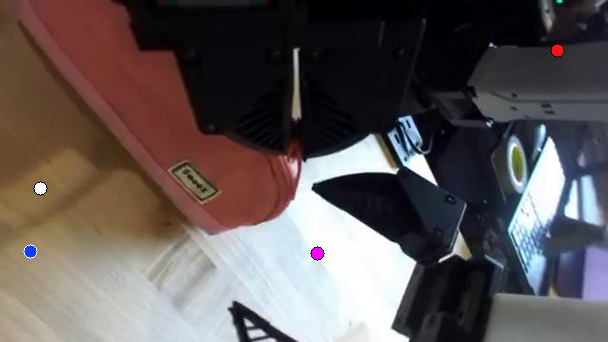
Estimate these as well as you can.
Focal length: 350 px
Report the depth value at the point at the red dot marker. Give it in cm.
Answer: about 30.0 cm
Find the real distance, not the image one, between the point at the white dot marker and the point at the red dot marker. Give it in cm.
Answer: about 41.4 cm
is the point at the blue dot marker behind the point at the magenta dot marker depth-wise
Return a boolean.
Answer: false
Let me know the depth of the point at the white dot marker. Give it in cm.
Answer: about 23.1 cm
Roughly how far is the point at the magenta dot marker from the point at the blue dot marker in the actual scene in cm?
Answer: about 25.8 cm
